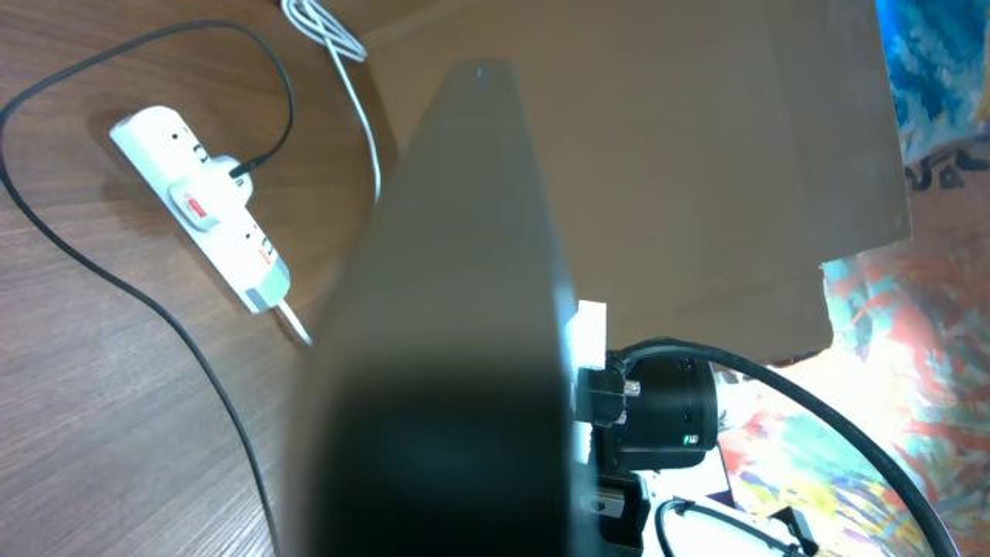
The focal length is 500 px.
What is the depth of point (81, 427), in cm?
33.5
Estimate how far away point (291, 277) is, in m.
0.568
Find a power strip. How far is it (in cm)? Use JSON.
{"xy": [204, 198], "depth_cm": 41.9}
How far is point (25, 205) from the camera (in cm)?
33.8
